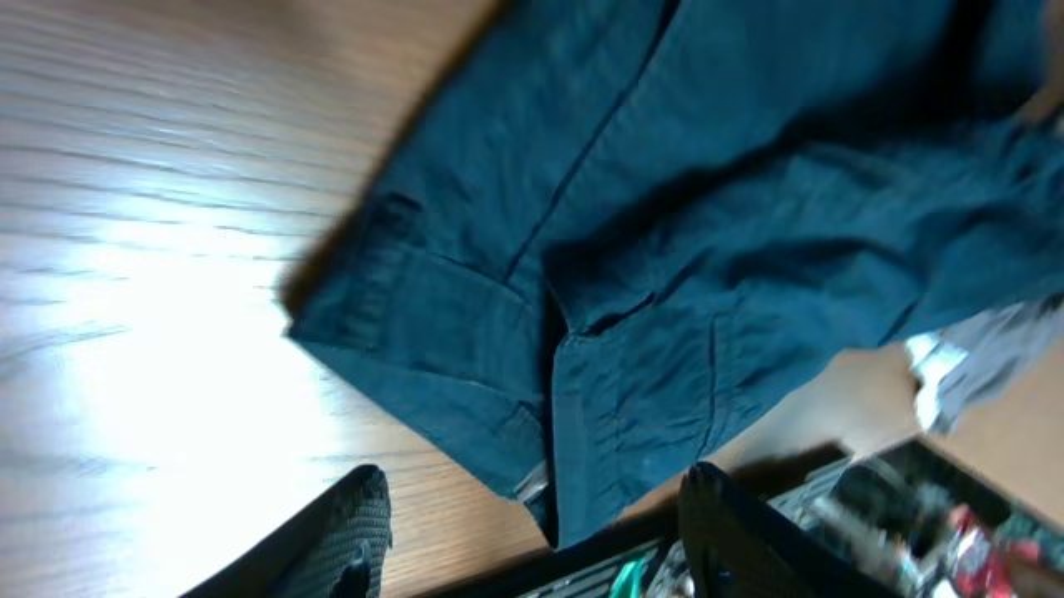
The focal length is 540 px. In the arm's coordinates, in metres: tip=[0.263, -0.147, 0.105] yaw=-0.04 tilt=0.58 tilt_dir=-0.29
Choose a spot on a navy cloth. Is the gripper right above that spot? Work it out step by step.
Navy cloth: at (710, 190)
Spot straight below the gripper: (344, 232)
Gap right in the image ≈ 0.158 m
Gap up in the image ≈ -0.013 m, after correcting for the viewing angle (in raw pixels, the point is above the landing spot)
Image right, in the arm's axes = (cos(yaw), sin(yaw)) = (cos(-0.04), sin(-0.04)) = (0.999, -0.040)
Image up, in the arm's axes = (-sin(yaw), cos(yaw)) = (0.040, 0.999)
Move = gap right · image right + gap up · image up = 0.158 · (0.999, -0.040) + (-0.013) · (0.040, 0.999) = (0.157, -0.019) m
Goal = tip + move = (0.263, -0.147) + (0.157, -0.019) = (0.420, -0.166) m
Distance to move = √(0.157² + (-0.019)²) = 0.158 m
Lined up (within 0.02 m)? 0.158 ≥ 0.02, so no
